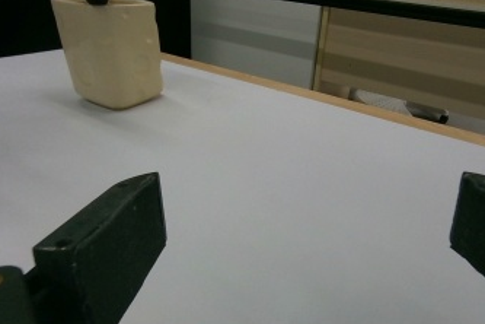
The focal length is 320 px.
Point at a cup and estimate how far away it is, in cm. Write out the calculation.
Position in the image: (111, 51)
Opposite edges: (66, 58), (158, 37)
Size in pixels = sqrt((158 - 66)^2 + (58 - 37)^2) = 94 px
Actual size ≈ 10.2 cm
Depth = focal length * actual size / size in pixels = 320 * 10.2 / 94 = 34.7 cm
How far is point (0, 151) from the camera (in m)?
0.274
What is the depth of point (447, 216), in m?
0.245
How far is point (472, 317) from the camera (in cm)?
17.1
